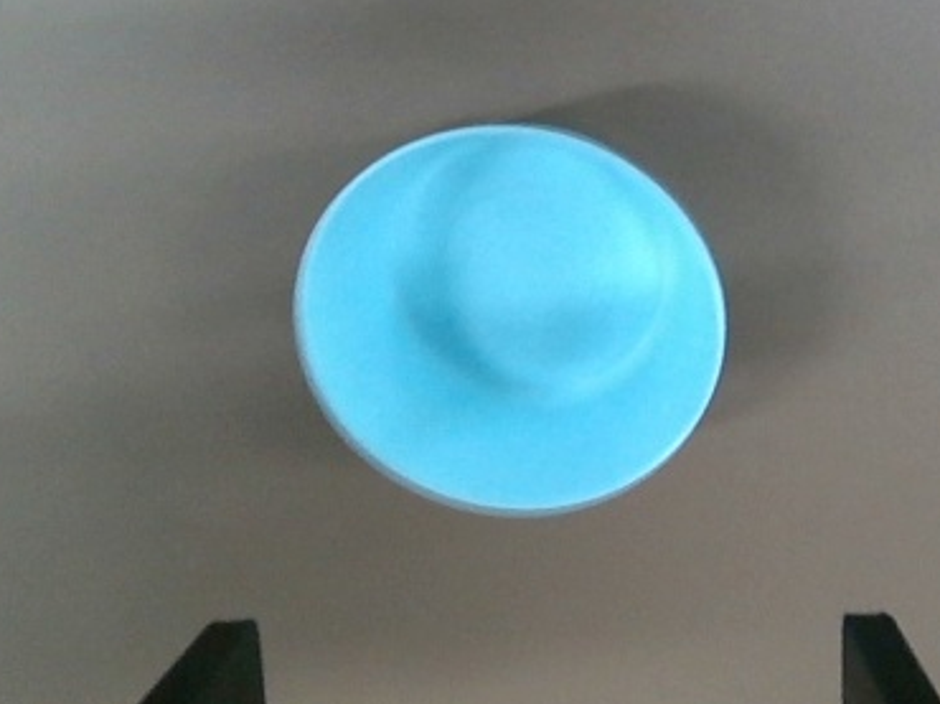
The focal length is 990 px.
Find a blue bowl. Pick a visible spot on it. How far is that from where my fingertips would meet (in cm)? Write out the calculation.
Where the fingertips would meet: pixel (553, 636), depth ≈ 16.4 cm
Blue bowl: pixel (514, 301), depth ≈ 32.9 cm
Forward = object depth − fingertip depth = 32.9 − 16.4 = 16.5 cm
Right of the fingertips ≈ -2.4 cm
Down from the fingertips ≈ -5.2 cm
Total distance = √(forward² + right² + down²) = √(16.5² + (-2.4)² + (-5.2)²) = 17.5 cm
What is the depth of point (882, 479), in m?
0.36
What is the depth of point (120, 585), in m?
0.39
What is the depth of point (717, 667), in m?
0.40
